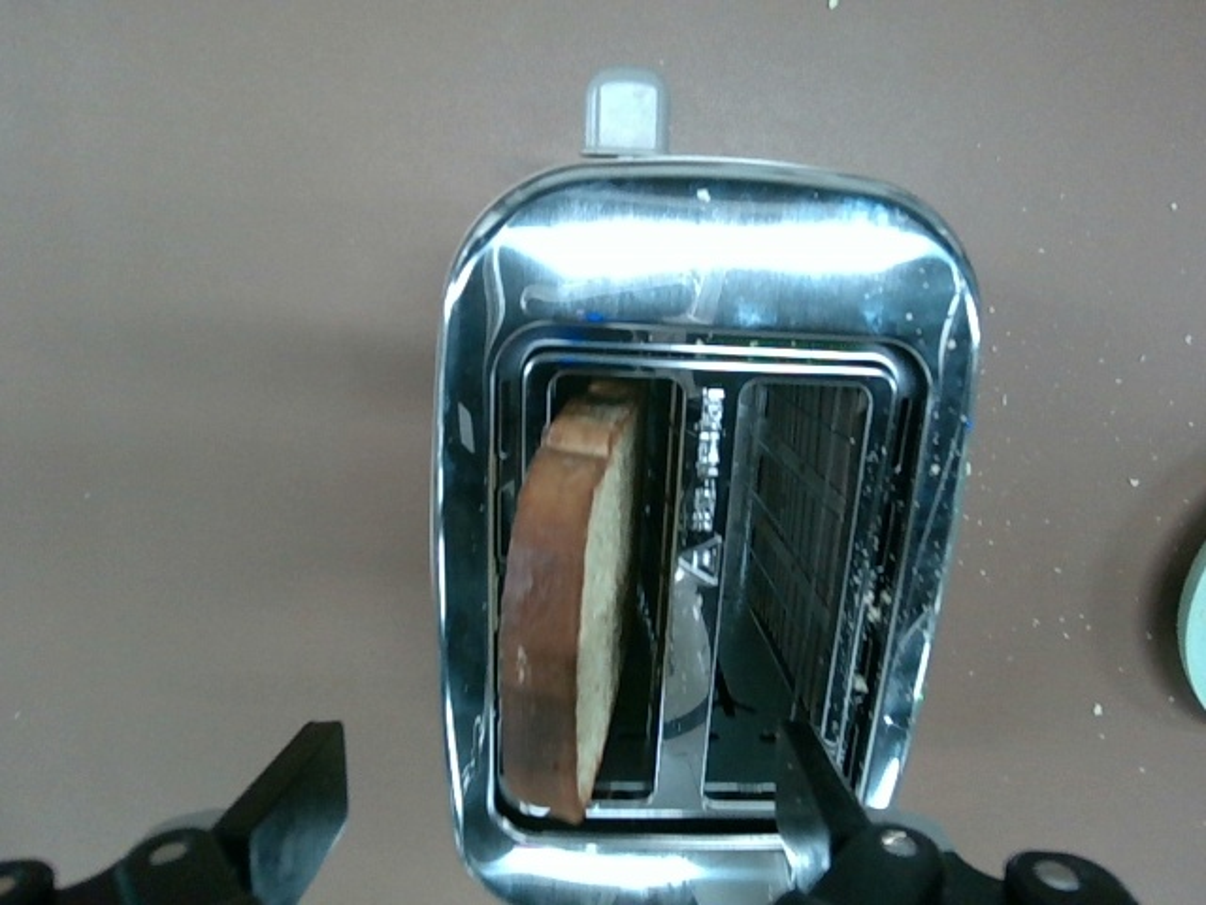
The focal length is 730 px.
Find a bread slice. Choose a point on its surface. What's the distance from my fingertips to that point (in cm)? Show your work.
Where the fingertips would meet: pixel (563, 737), depth ≈ 16.4 cm
Bread slice: pixel (564, 592), depth ≈ 16.3 cm
Ahead = object depth - fingertip depth = 16.3 - 16.4 = -0.1 cm
Right of the fingertips ≈ 0.0 cm
Down from the fingertips ≈ -3.3 cm
Total distance = √(ahead² + right² + down²) = √((-0.1)² + 0.0² + (-3.3)²) = 3.3 cm
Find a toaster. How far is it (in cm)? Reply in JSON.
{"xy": [709, 508], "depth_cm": 20.7}
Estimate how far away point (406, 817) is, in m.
0.449
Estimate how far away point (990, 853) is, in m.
0.474
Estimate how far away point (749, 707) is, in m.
0.281
